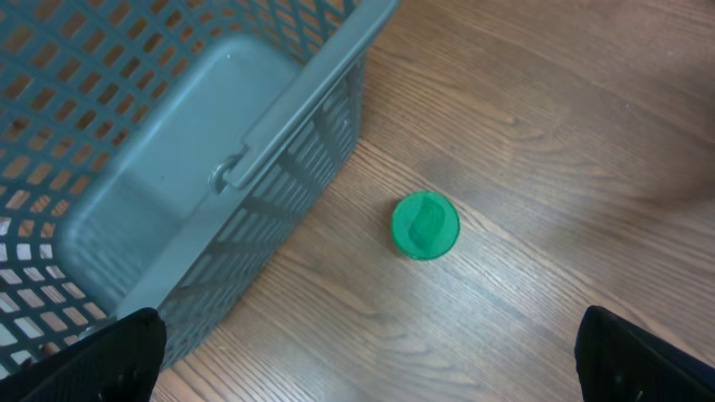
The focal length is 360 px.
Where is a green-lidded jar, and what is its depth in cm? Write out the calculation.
Location: (426, 217)
Opposite edges: (391, 225), (459, 225)
Span in the image = 459 - 391 = 68 px
True span ~ 6.4 cm
Depth = focal length * true span / span in the image = 360 * 6.4 / 68 = 33.9 cm
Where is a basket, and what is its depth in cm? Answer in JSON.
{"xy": [180, 106], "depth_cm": 44.5}
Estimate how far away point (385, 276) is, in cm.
42.3
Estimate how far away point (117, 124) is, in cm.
40.4
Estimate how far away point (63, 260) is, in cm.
40.9
